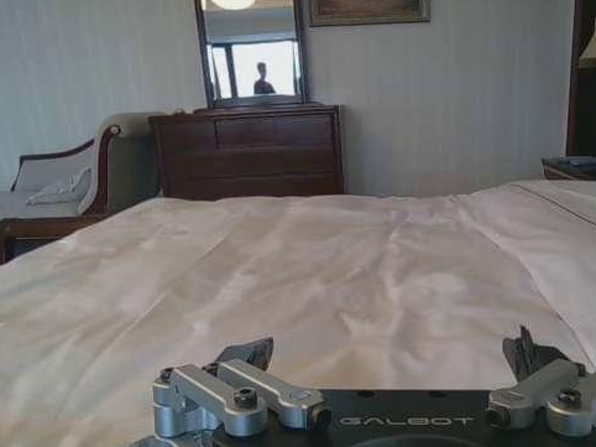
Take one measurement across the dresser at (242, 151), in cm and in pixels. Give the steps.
True size ≈ 113.5 cm
Edge pixels: (159, 156), (340, 147)
Size in pixels = sqrt((340 - 159)^2 + (156 - 147)^2) = 181 px
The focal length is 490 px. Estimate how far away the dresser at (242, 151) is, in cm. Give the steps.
Distance = focal length * true size / size in pixels = 490 * 113.5 / 181 = 307.3 cm
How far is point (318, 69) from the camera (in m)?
3.313
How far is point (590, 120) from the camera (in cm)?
321.2
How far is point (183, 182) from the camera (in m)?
3.047
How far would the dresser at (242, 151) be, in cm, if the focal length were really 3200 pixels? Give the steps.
Distance = focal length * true size / size in pixels = 3200 * 113.5 / 181 = 2006.6 cm
